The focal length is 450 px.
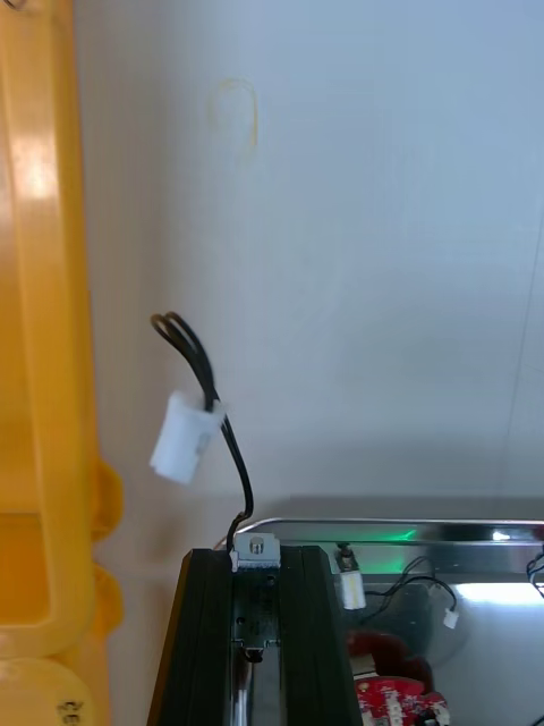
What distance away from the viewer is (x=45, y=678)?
169 mm

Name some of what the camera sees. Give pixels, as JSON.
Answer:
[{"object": "black cable", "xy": [241, 469]}, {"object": "metal tray", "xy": [398, 529]}]

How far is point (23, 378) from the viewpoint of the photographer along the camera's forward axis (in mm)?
209

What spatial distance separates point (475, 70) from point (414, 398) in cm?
15.0

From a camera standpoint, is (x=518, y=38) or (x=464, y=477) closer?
(x=518, y=38)

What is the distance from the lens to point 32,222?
0.439 ft

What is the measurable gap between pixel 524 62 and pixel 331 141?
0.09 metres

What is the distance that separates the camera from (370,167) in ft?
0.65

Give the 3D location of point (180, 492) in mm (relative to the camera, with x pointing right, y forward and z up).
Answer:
(-42, 230, -73)

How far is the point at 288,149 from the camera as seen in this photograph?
0.20m

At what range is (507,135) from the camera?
0.20 m

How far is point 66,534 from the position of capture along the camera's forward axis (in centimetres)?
15.5

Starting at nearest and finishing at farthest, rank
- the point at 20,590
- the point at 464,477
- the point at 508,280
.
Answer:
the point at 20,590
the point at 508,280
the point at 464,477

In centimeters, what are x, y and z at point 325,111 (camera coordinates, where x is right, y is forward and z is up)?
(2.8, 19.4, 10.5)

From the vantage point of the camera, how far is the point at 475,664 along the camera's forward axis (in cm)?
25.8

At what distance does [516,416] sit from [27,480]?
0.25 metres

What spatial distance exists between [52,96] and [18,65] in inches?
0.46

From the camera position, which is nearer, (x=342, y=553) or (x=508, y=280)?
(x=508, y=280)
